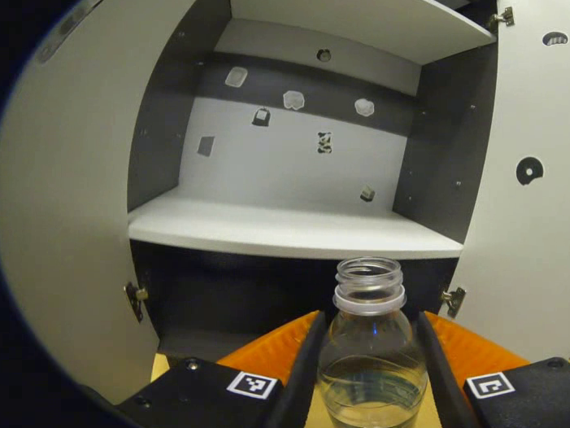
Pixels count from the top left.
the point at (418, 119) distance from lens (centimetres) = 48
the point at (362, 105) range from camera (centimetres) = 50
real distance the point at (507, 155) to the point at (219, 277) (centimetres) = 56
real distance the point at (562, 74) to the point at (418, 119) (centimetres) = 36
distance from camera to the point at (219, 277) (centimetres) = 52
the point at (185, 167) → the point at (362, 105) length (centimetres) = 40
